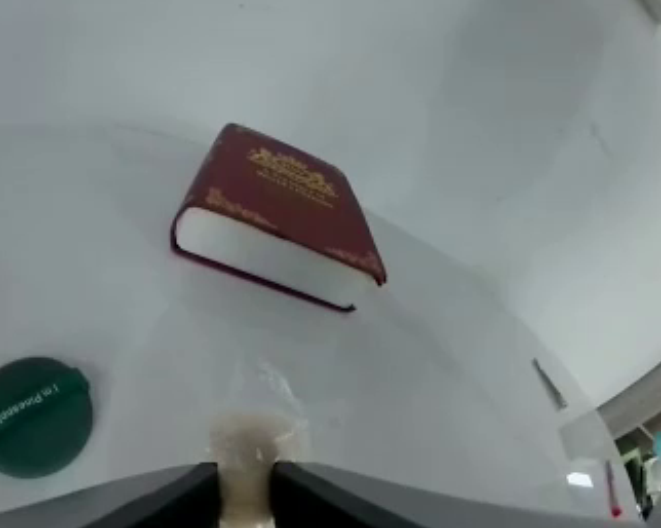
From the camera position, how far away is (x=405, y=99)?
404 mm

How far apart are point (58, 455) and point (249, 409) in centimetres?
9.6

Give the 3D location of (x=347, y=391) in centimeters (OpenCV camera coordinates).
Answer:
(1.4, 8.4, 20.0)

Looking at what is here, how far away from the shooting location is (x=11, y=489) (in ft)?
0.188

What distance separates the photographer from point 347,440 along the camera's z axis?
170mm

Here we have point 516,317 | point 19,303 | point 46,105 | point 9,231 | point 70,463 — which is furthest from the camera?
point 516,317

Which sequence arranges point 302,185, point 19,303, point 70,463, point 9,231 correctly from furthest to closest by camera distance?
point 302,185, point 9,231, point 19,303, point 70,463

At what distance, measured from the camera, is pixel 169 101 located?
1.197 ft

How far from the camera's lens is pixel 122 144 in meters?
0.282

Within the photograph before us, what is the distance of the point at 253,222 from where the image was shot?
199mm

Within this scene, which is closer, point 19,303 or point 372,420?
point 19,303

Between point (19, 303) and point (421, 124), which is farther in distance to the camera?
point (421, 124)

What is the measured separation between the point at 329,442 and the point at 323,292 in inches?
4.48

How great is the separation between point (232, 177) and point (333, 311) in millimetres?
133

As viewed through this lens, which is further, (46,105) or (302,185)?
(46,105)

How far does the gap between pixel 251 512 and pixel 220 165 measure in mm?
239

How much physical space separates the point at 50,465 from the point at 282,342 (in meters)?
0.150

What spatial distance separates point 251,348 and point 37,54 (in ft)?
1.698

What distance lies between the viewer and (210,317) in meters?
0.180

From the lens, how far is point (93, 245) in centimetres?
16.8

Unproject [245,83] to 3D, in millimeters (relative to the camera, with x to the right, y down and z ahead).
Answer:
(-97, -236, 370)

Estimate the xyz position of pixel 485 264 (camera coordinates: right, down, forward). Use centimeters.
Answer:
(27.9, -0.5, 56.3)

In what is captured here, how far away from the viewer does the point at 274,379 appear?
0.567 ft
